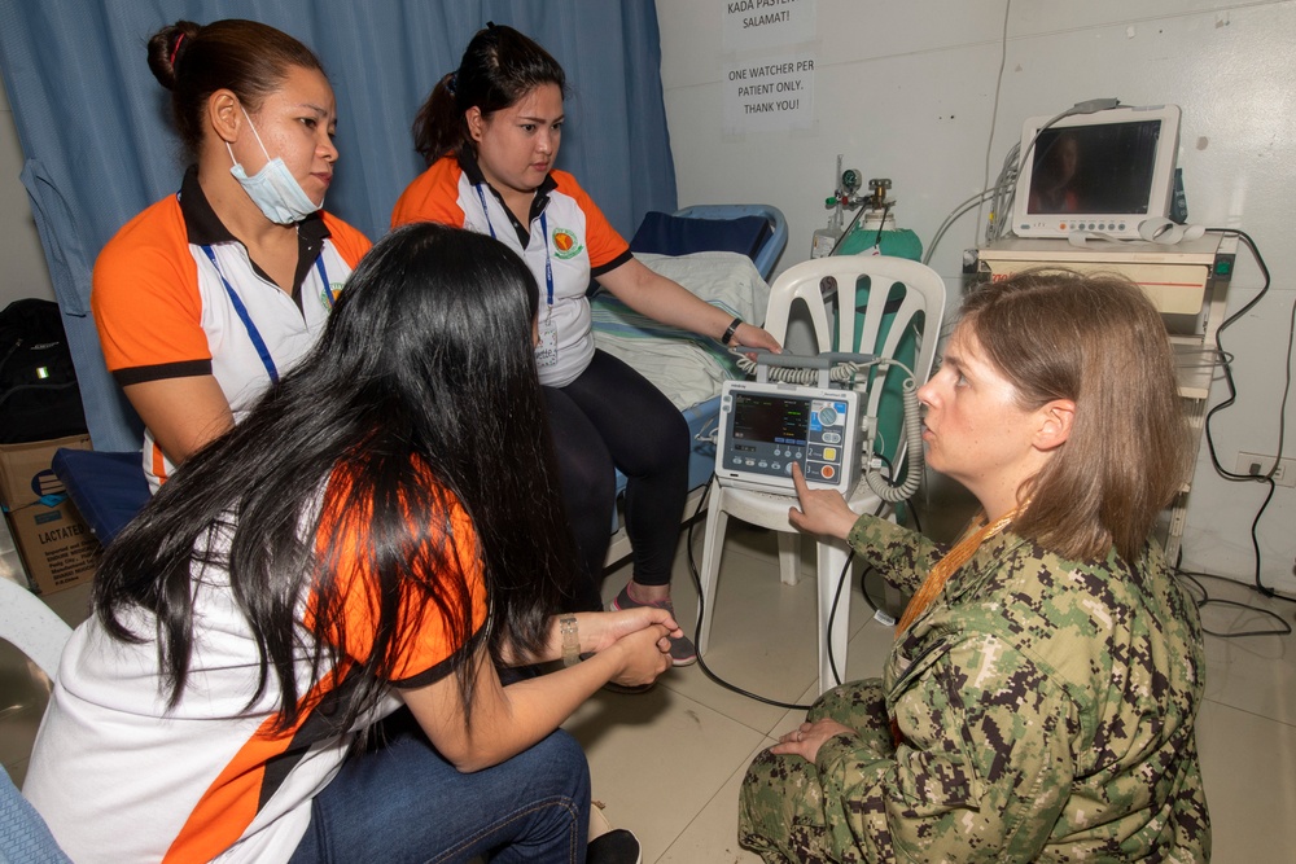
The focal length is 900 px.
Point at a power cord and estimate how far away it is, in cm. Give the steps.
Location: (703, 614)
Opposite edges: (684, 539), (837, 682)
Apparent size = sqrt((837 - 684)^2 + (682 - 539)^2) = 209 px
Real size: about 39.0 cm
Depth = focal length * real size / apparent size = 900 * 39.0 / 209 = 167.9 cm
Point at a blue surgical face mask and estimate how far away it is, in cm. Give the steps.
Location: (274, 187)
Opposite edges: (227, 141), (301, 219)
Apparent size = sqrt((301 - 227)^2 + (219 - 141)^2) = 108 px
Real size: about 14.3 cm
Depth = focal length * real size / apparent size = 900 * 14.3 / 108 = 119.2 cm
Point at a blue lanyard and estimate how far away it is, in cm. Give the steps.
Location: (253, 324)
Opposite edges: (210, 246), (277, 382)
Apparent size = sqrt((277 - 210)^2 + (382 - 246)^2) = 152 px
Real size: about 20.7 cm
Depth = focal length * real size / apparent size = 900 * 20.7 / 152 = 122.6 cm
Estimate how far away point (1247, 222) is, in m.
1.62
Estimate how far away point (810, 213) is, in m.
2.15
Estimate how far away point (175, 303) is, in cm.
115.1
